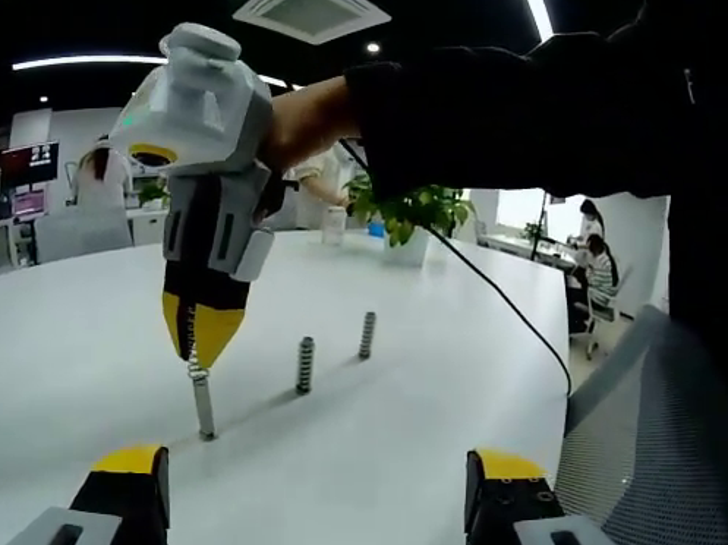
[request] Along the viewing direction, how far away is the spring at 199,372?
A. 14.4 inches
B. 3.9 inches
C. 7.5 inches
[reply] C
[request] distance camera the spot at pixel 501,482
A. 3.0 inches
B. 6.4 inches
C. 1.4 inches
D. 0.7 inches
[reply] A
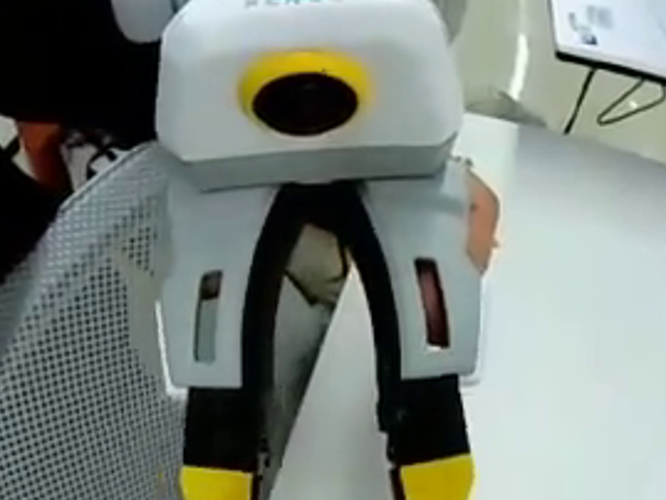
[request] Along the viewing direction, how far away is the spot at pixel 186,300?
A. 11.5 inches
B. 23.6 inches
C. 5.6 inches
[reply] C
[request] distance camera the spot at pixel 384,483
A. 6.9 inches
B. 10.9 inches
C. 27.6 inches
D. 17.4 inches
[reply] B
